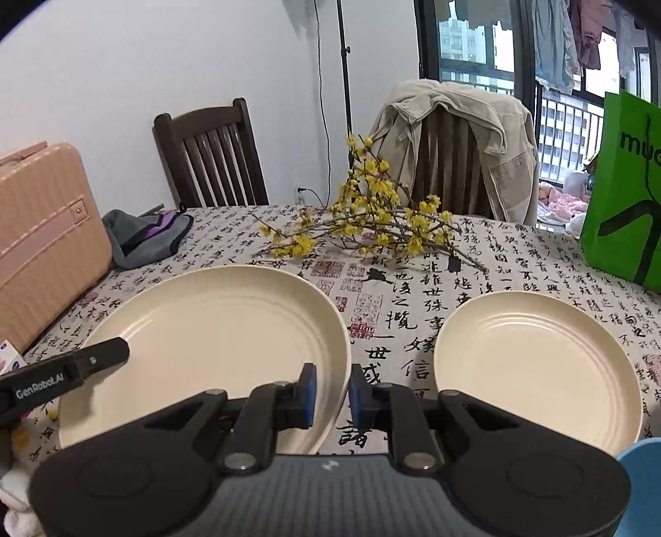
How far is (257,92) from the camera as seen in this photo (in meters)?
1.023

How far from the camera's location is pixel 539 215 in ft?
7.598

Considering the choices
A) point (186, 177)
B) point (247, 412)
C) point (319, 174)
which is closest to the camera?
point (247, 412)

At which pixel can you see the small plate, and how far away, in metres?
(533, 364), 0.232 metres

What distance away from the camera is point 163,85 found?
0.588 meters

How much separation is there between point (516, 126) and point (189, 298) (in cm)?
109.4

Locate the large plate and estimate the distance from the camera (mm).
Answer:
(223, 331), 197 mm

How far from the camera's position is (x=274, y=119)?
1.186 metres

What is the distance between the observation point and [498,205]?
3.093 ft

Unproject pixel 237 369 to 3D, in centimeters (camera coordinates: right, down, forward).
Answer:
(-5.6, 4.2, 17.6)

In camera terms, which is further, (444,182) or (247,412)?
(444,182)

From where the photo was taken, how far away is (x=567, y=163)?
2.571 m

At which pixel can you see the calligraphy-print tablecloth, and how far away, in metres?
(413, 298), 0.324 metres

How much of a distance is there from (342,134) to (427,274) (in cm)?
142.2

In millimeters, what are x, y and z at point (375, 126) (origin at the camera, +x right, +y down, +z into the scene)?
(158, -617, 971)

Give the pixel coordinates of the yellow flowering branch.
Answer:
(364, 231)

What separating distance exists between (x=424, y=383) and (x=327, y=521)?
0.213 metres

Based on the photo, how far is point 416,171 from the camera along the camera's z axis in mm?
1016

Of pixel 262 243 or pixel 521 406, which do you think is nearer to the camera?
pixel 521 406

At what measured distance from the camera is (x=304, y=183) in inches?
62.05

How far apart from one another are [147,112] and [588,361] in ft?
3.174
